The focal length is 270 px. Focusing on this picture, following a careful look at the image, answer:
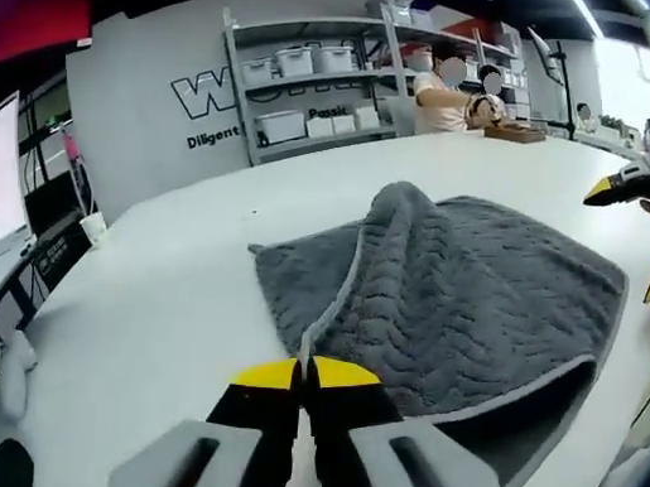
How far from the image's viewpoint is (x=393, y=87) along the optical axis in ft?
9.103

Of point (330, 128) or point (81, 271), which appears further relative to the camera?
point (330, 128)

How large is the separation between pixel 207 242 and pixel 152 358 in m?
0.243

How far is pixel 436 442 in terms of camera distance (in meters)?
0.048

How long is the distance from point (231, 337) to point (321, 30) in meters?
2.907

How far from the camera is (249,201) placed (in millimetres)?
577

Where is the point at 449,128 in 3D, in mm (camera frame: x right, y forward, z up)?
(739, 1325, 660)

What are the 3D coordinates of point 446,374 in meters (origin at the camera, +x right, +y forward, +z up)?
(0.078, 0.141, -0.081)

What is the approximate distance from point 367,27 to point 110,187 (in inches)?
121.28

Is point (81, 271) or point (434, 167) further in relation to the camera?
point (434, 167)

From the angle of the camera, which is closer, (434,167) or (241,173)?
(434,167)

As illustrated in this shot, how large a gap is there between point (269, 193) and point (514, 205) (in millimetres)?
508

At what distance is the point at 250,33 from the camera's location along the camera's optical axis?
173.3 centimetres

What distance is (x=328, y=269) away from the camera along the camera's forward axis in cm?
28.3

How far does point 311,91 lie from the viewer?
254.6 cm

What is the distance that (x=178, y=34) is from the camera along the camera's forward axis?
5.727 ft

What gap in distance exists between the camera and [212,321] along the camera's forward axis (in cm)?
23.7

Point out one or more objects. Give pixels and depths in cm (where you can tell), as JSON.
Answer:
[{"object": "white table", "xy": [145, 304], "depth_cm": 27.1}, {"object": "ridge", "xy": [399, 210]}, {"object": "grey towel", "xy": [473, 290]}, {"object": "person", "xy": [448, 83], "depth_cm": 129.8}]
